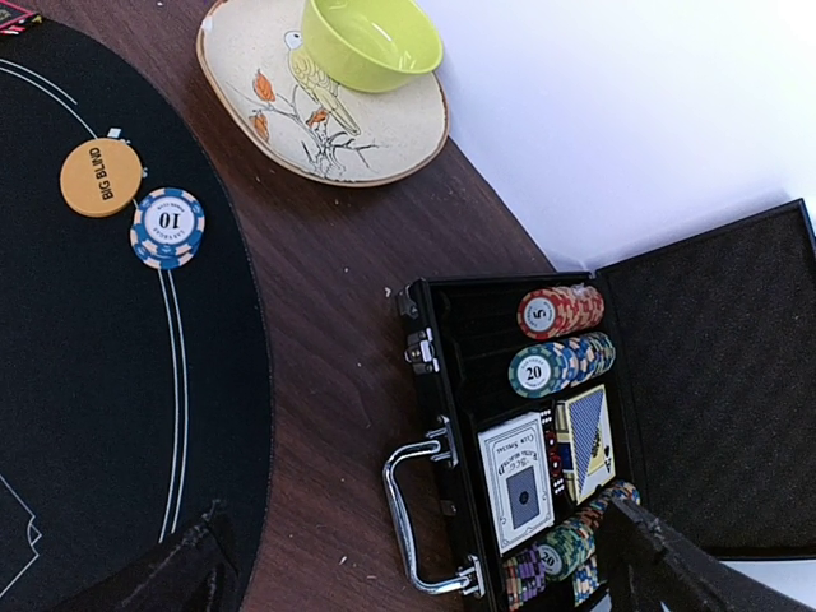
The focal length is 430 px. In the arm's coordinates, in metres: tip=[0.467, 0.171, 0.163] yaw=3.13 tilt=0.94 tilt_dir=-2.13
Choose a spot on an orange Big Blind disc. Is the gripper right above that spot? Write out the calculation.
Orange Big Blind disc: pixel (101, 176)
Going straight down, the gripper lands at: (260, 485)
Offset right in the picture: about -0.114 m
Offset up in the picture: about 0.150 m
Picture right, in the arm's axes = (cos(yaw), sin(yaw)) = (cos(3.13), sin(3.13)) = (-1.000, 0.012)
Picture up, in the arm's axes = (-sin(yaw), cos(yaw)) = (-0.012, -1.000)
Move = offset right * picture right + offset up * picture up = -0.114 * (-1.000, 0.012) + 0.150 * (-0.012, -1.000) = (0.112, -0.151) m
Goal = tip + move = (0.467, 0.171) + (0.112, -0.151) = (0.579, 0.020) m
Length of the move = sqrt(0.112^2 + (-0.151)^2) = 0.188 m
Lined up (within 0.02 m)? 0.188 >= 0.02, so no
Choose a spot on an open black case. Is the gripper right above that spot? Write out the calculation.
Open black case: pixel (440, 421)
Going straight down, the gripper lands at: (260, 485)
Offset right in the picture: about 0.102 m
Offset up in the picture: about 0.039 m
Picture right, in the arm's axes = (cos(yaw), sin(yaw)) = (cos(3.13), sin(3.13)) = (-1.000, 0.012)
Picture up, in the arm's axes = (-sin(yaw), cos(yaw)) = (-0.012, -1.000)
Move = offset right * picture right + offset up * picture up = 0.102 * (-1.000, 0.012) + 0.039 * (-0.012, -1.000) = (-0.102, -0.038) m
Goal = tip + move = (0.467, 0.171) + (-0.102, -0.038) = (0.365, 0.133) m
Length of the move = sqrt((-0.102)^2 + (-0.038)^2) = 0.109 m
Lined up (within 0.02 m)? 0.109 >= 0.02, so no
